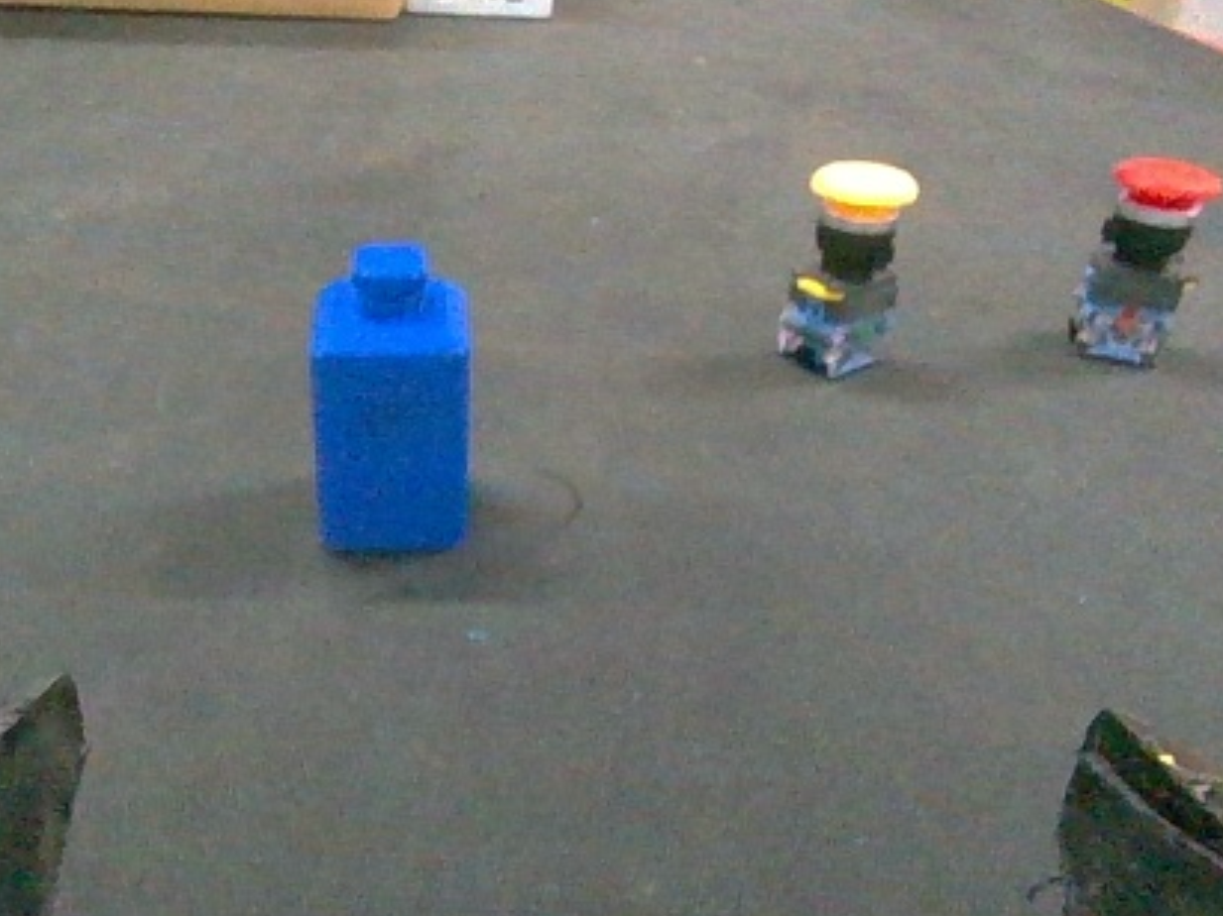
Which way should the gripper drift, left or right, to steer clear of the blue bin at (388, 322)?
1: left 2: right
2
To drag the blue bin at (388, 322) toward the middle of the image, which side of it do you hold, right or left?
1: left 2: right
2
